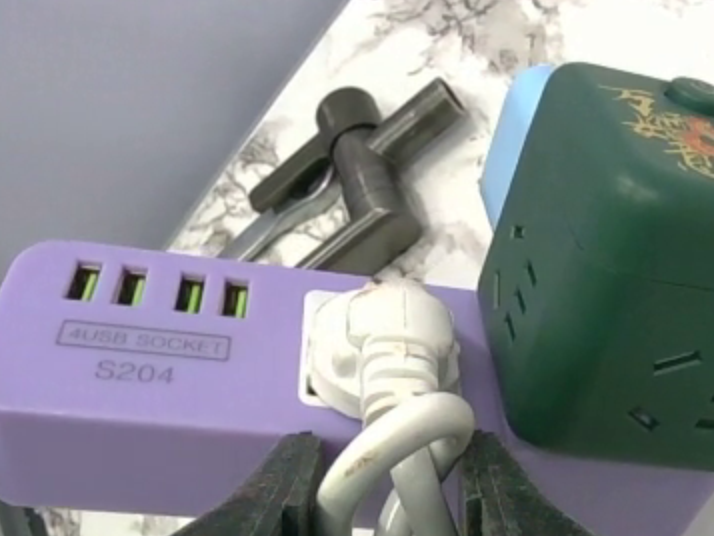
Checking: how far is the spot at pixel (403, 45) from my camera right now? Report lengths in centimeters. 41.0 cm
Which one is more distant from the lens: the spot at pixel (527, 493) or the spot at pixel (27, 127)? the spot at pixel (27, 127)
Distance between the spot at pixel (403, 45) and the spot at pixel (527, 493) please
Report lengths in centimeters. 33.7 cm
In this image, which is closer: the spot at pixel (237, 65) or the spot at pixel (407, 367)? the spot at pixel (407, 367)
Estimate depth: the spot at pixel (3, 23). Report lengths in centimeters. 44.5 cm
